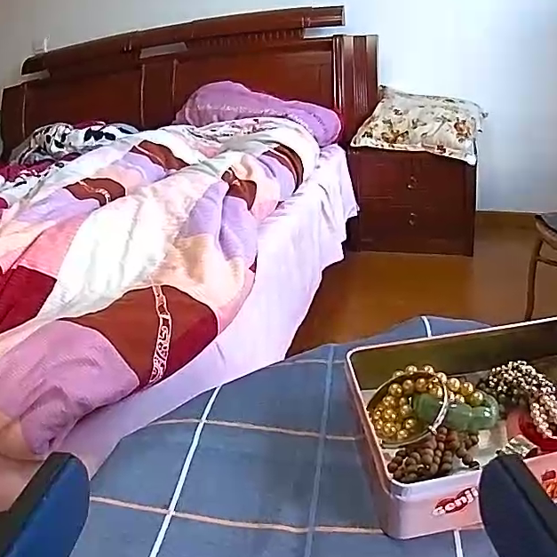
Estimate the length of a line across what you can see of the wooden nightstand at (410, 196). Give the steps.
Real size: about 42.5 cm
Edge pixels: (408, 252), (413, 152)
Apparent size = sqrt((413 - 408)^2 + (252 - 152)^2) = 100 px
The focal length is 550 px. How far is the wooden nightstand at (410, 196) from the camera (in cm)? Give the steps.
Distance = focal length * real size / apparent size = 550 * 42.5 / 100 = 233.8 cm
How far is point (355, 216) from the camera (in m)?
2.30
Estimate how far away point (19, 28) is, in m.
2.64
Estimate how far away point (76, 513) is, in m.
0.10
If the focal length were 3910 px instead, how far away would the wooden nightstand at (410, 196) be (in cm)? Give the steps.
Distance = focal length * real size / apparent size = 3910 * 42.5 / 100 = 1661.8 cm
